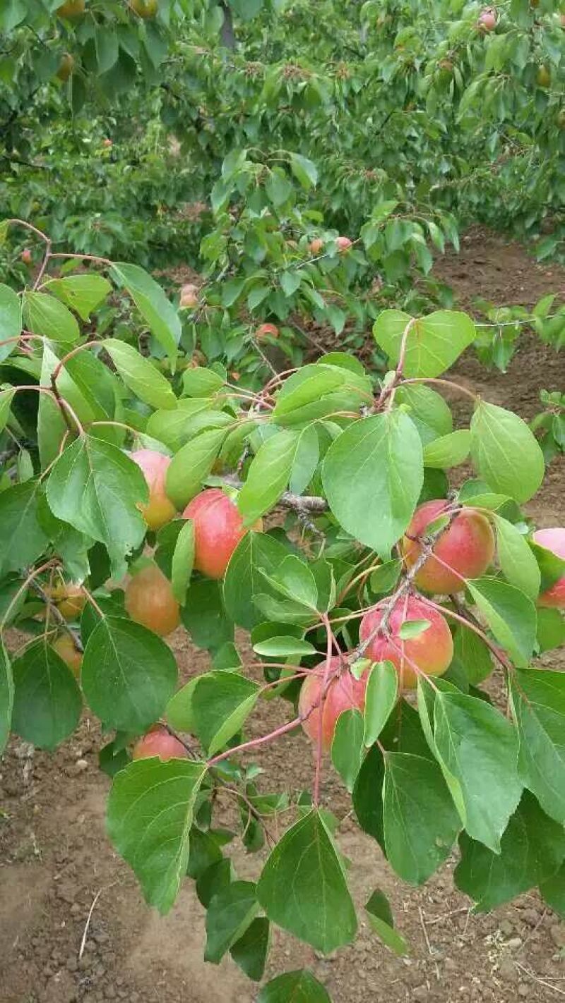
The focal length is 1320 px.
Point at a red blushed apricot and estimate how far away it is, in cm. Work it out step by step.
Position in the image: (414, 648)
Opposite edges: (365, 613), (448, 665)
Apparent size = √((448 - 365)² + (665 - 613)²) = 98 px
True size ≈ 4.7 cm
Depth = focal length × true size / apparent size = 1320 × 4.7 / 98 = 63.3 cm
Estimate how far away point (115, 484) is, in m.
0.634
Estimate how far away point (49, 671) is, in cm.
76.6
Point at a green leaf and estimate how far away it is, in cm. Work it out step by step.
Position in the image: (155, 822)
Opposite edges: (155, 757), (157, 908)
Apparent size = √((157 - 155)² + (908 - 757)²) = 151 px
True size ≈ 7.0 cm
Depth = focal length × true size / apparent size = 1320 × 7.0 / 151 = 61.2 cm
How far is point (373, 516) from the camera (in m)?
0.575
